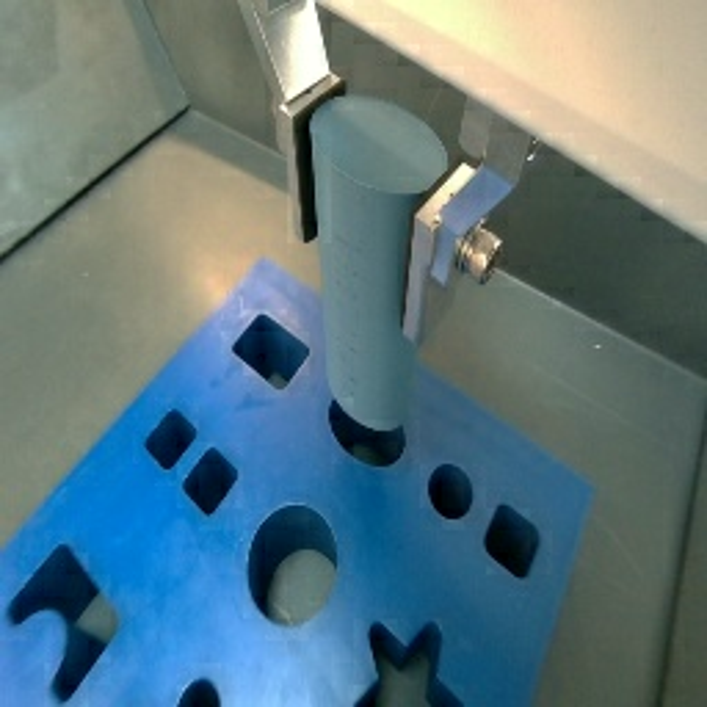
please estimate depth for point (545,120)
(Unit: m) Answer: 0.074 m
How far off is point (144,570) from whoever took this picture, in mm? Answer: 205 mm
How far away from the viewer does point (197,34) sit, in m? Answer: 0.434 m
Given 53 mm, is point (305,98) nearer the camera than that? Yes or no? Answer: no
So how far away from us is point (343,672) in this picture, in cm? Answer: 18.2 cm
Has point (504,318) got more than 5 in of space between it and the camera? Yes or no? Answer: yes
